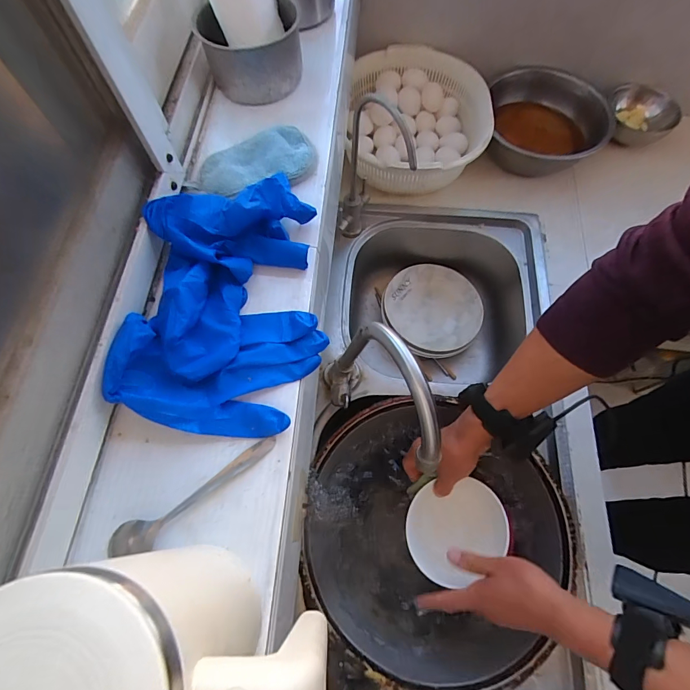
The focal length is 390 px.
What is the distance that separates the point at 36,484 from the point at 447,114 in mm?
846

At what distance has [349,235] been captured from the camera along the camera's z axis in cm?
70.4

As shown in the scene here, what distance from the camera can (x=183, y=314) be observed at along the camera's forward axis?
288 millimetres

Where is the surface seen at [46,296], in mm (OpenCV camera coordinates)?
(-193, -31, 250)

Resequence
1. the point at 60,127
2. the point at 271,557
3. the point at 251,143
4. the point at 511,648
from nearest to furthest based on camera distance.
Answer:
the point at 271,557, the point at 60,127, the point at 251,143, the point at 511,648

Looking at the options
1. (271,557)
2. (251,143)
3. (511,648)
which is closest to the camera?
(271,557)

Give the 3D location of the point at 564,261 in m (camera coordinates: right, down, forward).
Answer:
(0.493, -0.188, 0.872)

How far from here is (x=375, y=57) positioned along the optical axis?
2.463ft

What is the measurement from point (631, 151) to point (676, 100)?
129 mm

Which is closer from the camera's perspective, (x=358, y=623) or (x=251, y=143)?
(x=251, y=143)

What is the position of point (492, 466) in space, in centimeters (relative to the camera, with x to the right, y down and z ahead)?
(22.4, 18.4, 58.6)

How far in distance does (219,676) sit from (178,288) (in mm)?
237

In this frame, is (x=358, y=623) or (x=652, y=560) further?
(x=652, y=560)

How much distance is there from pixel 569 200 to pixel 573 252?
0.121 metres

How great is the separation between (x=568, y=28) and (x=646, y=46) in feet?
0.494

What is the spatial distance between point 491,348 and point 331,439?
1.252 feet

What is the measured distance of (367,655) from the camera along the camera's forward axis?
1.537ft

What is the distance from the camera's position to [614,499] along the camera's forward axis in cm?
88.9

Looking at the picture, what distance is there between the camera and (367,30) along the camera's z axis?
72.3cm

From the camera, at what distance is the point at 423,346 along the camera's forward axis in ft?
2.458

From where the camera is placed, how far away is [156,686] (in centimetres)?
12.2

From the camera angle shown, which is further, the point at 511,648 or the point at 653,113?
the point at 653,113

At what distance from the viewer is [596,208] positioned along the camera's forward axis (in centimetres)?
81.4
